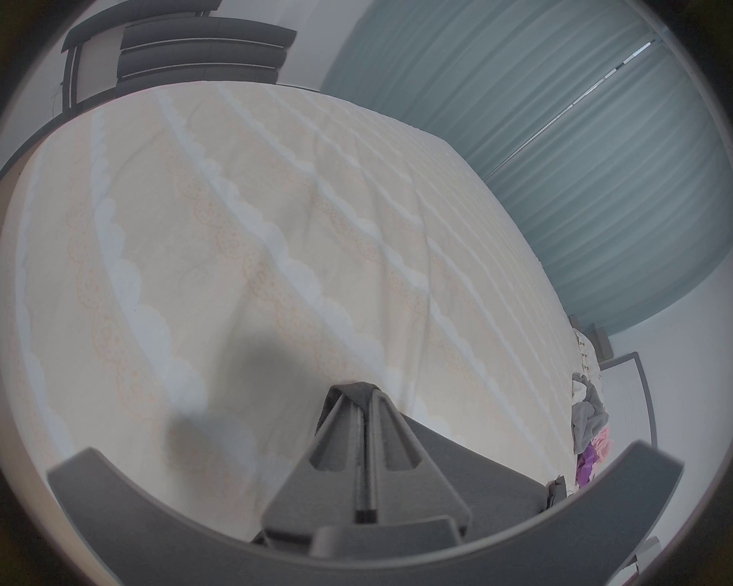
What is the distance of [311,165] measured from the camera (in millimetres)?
163

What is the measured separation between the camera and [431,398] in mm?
124

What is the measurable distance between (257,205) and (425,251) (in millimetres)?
157

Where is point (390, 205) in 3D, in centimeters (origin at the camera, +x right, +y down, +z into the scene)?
(2.7, -9.5, 20.2)

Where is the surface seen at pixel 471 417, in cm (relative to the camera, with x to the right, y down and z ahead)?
(8.9, 10.4, 13.7)

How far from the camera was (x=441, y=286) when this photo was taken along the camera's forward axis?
7.34 inches

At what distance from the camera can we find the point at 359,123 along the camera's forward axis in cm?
29.7

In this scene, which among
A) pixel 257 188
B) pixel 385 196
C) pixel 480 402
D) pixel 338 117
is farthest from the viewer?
pixel 338 117

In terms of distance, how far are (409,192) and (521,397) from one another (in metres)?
0.311

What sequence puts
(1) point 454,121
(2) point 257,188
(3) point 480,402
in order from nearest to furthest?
(2) point 257,188
(3) point 480,402
(1) point 454,121

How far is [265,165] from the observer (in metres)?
0.134

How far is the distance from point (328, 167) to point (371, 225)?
79 mm

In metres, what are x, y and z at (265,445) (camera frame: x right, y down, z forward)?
(-0.043, 0.066, 0.067)

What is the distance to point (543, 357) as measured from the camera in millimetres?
306

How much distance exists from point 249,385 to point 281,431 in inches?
0.98

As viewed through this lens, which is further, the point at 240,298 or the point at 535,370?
the point at 535,370

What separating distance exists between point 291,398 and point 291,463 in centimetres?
3.1

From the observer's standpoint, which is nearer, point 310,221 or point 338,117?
point 310,221

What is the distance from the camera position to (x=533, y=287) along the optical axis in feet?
1.526

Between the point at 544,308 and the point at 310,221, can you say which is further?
the point at 544,308

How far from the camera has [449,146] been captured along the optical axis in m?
0.878

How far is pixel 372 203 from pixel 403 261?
6.7 centimetres

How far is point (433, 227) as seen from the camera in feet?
0.773
